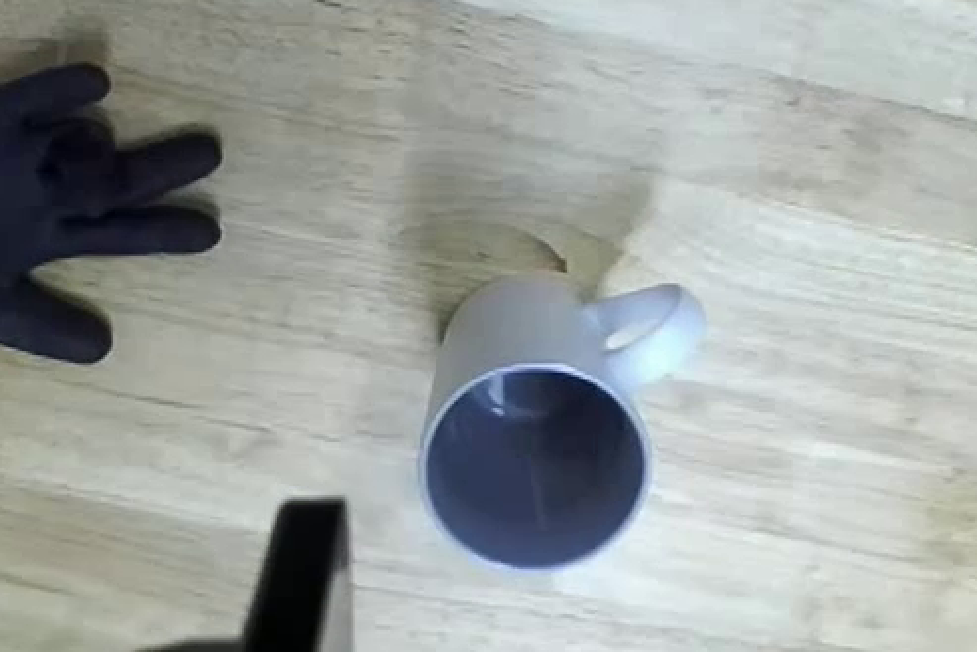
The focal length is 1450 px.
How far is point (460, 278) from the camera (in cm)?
63.1
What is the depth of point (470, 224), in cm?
62.2
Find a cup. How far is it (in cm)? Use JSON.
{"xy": [534, 444], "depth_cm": 62.0}
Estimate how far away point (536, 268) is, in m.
0.629
